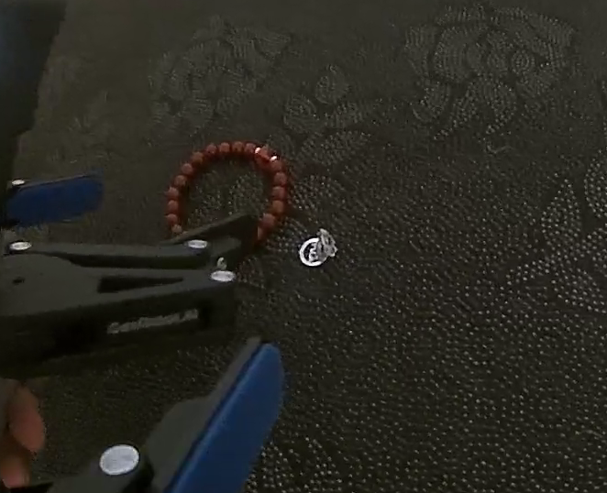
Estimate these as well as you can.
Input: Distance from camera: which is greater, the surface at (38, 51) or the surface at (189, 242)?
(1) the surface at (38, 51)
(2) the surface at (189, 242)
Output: 2
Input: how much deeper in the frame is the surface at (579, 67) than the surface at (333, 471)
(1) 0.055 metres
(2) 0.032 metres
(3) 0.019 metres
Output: 1
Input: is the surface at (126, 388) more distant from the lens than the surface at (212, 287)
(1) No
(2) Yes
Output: 2
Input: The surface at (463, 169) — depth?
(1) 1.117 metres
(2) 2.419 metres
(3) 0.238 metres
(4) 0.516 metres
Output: 3
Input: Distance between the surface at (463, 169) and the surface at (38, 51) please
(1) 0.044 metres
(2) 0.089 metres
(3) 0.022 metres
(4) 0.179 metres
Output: 4
